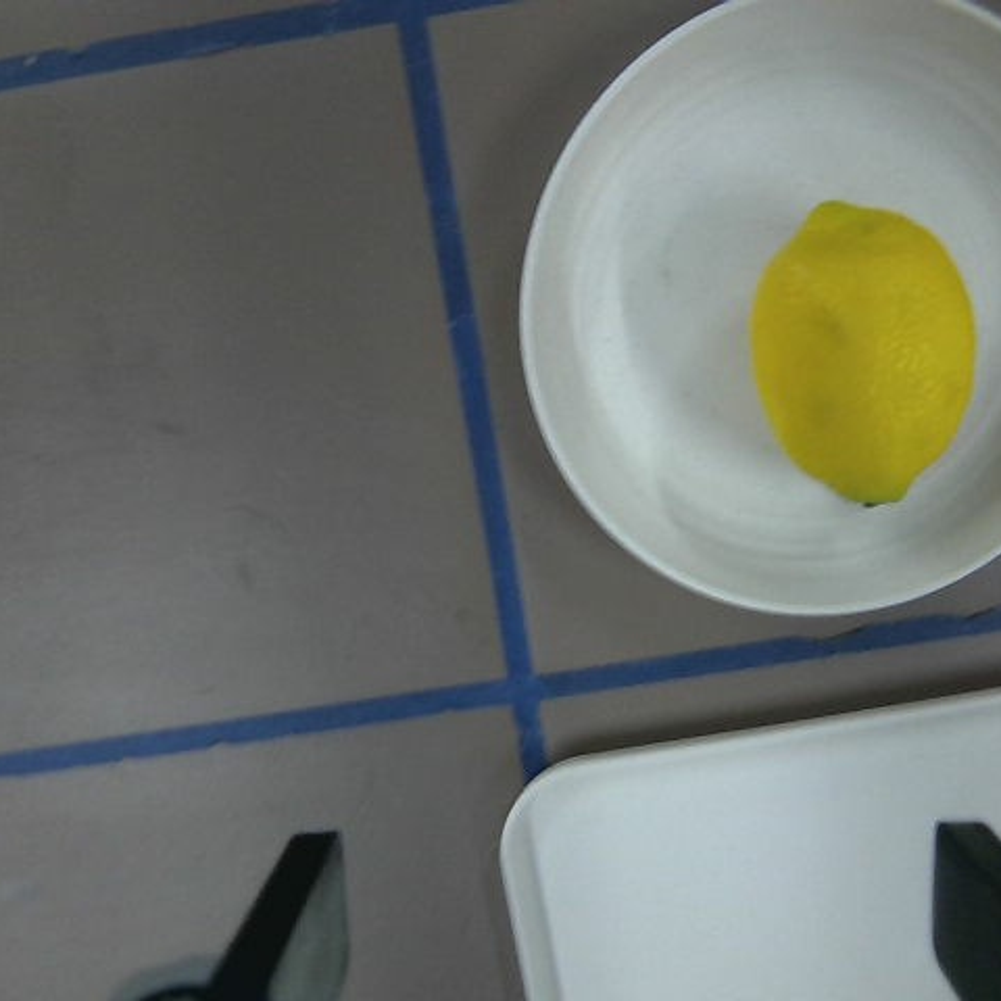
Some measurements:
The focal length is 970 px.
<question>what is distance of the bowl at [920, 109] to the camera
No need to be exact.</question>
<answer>Maybe 32 centimetres.</answer>
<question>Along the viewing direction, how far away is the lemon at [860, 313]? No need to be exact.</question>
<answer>Roughly 27 centimetres from the viewpoint.</answer>
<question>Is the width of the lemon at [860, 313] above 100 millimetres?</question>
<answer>no</answer>
